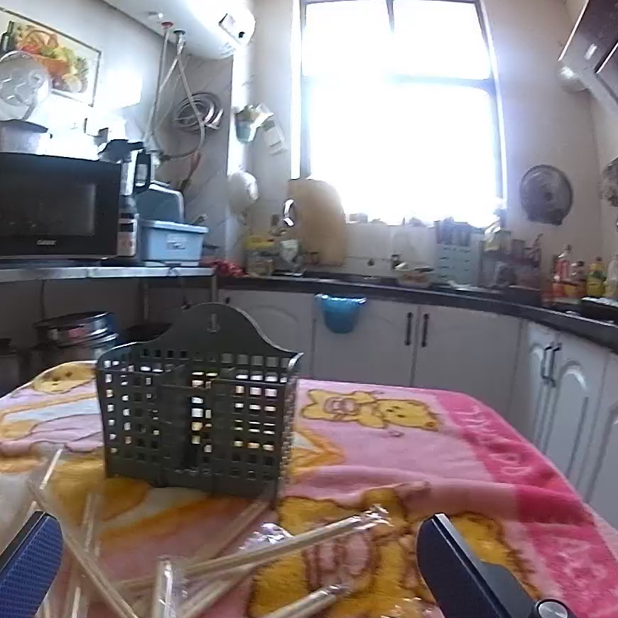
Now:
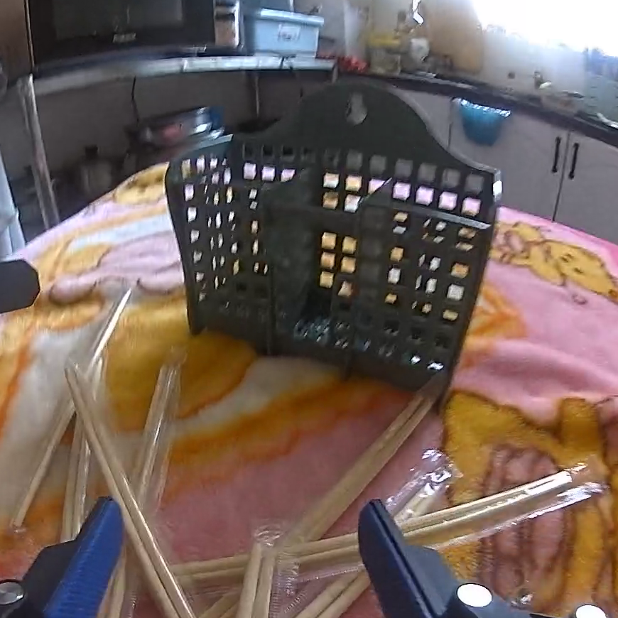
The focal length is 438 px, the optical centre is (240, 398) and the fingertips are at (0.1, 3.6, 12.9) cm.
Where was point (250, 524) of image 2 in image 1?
[155, 566]
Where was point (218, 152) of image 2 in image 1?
[124, 354]
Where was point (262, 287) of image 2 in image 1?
[154, 442]
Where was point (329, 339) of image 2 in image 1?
[199, 471]
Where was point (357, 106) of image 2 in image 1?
[214, 322]
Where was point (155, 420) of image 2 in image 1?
[89, 521]
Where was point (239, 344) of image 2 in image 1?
[139, 481]
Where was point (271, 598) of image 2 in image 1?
[172, 591]
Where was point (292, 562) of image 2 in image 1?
[182, 574]
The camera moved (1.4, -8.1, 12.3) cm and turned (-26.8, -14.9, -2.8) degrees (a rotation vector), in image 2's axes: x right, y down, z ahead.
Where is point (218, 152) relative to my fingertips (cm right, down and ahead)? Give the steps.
In image 1: (124, 354)
Lens distortion: too large to triangulate
Depth ≈ 24.9 cm
Right of the camera ≈ -1.4 cm
Down from the camera ≈ -15.8 cm
From the fingertips = (right, down, depth) - fingertips = (-1.4, -15.8, 24.9) - (0.1, 3.6, 12.9) = (-1.5, -19.4, 12.0) cm
Between the fingers? no
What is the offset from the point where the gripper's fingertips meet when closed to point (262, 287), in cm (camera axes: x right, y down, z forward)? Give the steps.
In image 1: (154, 442)
Lens distortion: small
Corrected for the turn = (154, 442) rotated by (26.8, 14.9, 2.8) degrees = (272, 228)
Parallax in y = 228 - 287 = -59 px
Pixels from centre = 228 - 398 = -170 px
Depth = (focal length · move down - pixels from centre · move ahead) / parallax = (438 · (-8.1) - (-170) · 12.3) / (-59) = (-3547.8 - (-2091)) / (-59) = -1456.8 / (-59) = 24.7 cm
Right of the camera ≈ 1.3 cm
Down from the camera ≈ -6.4 cm
From the fingertips = (right, down, depth) - fingertips = (1.3, -6.4, 24.7) - (0.1, 3.6, 12.9) = (1.2, -10.0, 11.8) cm
Between the fingers? no
